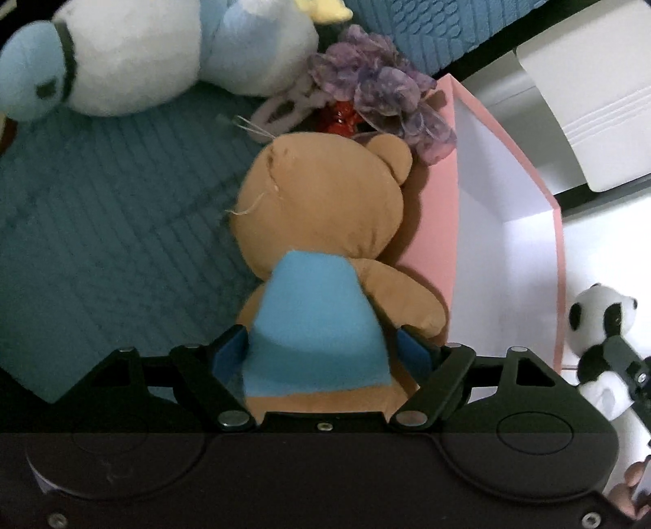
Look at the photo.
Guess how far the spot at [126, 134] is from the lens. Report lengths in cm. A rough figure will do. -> 20
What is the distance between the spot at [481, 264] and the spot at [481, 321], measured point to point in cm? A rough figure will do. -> 8
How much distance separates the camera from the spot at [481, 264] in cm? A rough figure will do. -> 40
